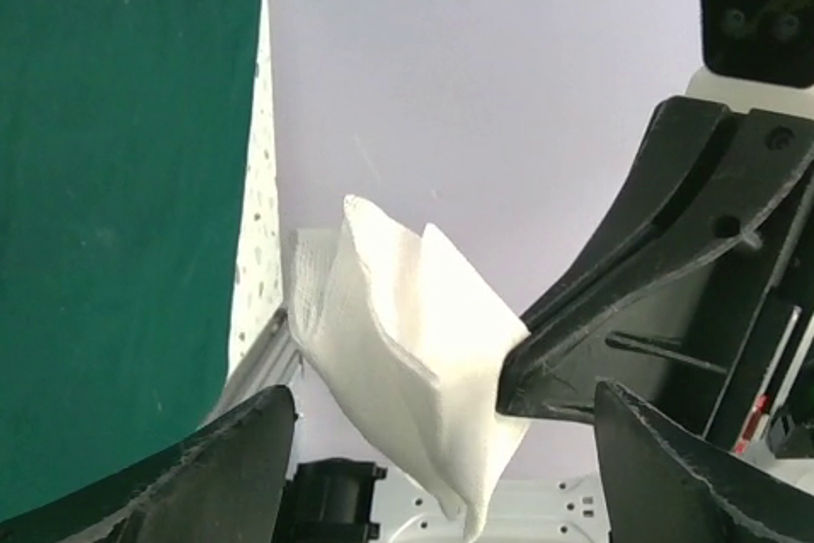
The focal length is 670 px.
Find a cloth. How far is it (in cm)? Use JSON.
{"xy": [407, 336], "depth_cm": 13.6}
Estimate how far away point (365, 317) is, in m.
0.132
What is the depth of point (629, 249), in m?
0.188
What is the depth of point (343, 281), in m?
0.131
